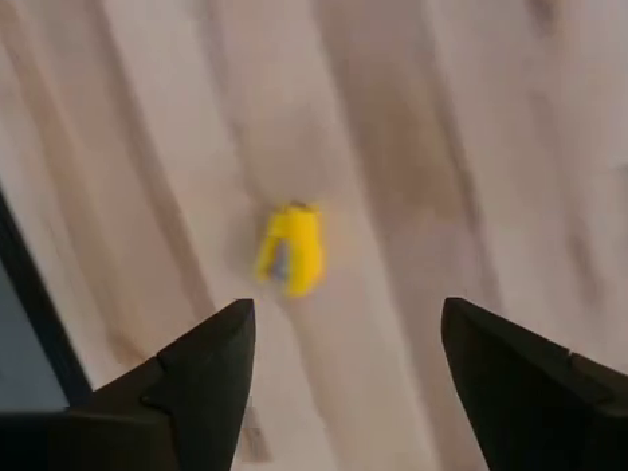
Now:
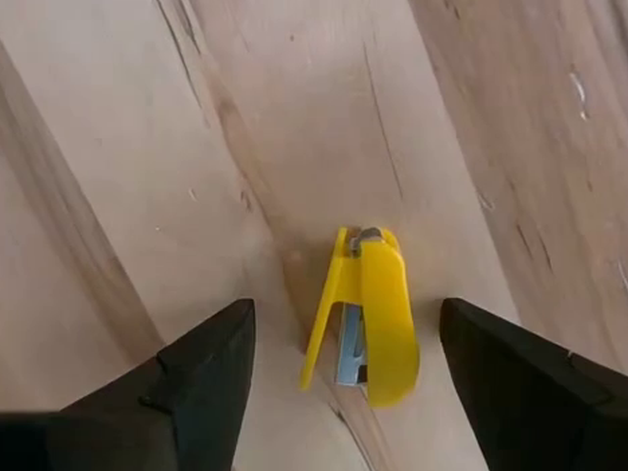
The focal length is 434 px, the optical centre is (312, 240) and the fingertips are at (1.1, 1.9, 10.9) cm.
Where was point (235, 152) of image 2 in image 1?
[241, 155]
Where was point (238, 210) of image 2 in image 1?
[239, 185]
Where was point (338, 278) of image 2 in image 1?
[278, 225]
